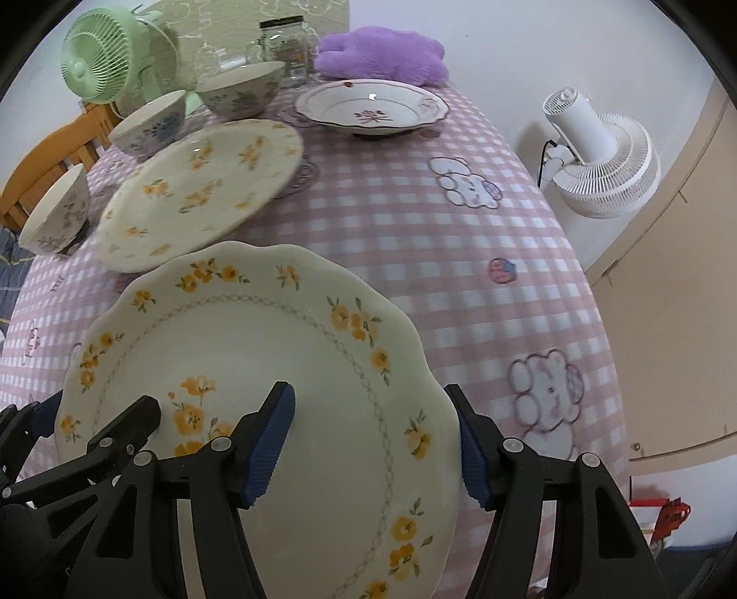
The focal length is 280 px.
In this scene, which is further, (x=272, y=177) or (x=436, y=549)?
(x=272, y=177)

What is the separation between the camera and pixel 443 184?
0.755 ft

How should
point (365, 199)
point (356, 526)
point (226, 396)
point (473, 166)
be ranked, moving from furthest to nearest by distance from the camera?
point (473, 166) → point (365, 199) → point (226, 396) → point (356, 526)

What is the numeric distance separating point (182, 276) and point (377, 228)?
5.39 inches

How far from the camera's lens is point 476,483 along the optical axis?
0.070 m

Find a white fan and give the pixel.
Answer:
(599,161)

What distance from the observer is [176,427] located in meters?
0.116

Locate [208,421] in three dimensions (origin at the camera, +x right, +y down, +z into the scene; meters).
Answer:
(-0.079, 0.053, 0.119)

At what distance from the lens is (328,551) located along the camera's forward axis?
0.292 ft

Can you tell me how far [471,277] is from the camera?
18.5 cm

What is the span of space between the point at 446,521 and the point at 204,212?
25.9cm

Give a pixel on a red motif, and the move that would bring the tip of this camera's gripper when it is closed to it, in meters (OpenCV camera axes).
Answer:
(372,117), offset (0.007, -0.273, 0.150)

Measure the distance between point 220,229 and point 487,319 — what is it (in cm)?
17.8

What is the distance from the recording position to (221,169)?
0.227m

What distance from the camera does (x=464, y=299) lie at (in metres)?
0.177

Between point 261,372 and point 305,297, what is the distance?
43mm

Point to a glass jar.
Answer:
(283, 41)

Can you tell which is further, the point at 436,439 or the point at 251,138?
the point at 251,138

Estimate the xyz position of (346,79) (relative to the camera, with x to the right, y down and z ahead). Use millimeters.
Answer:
(-35, -409, 363)

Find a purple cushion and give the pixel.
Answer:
(382, 55)

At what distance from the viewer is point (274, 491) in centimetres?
10.6
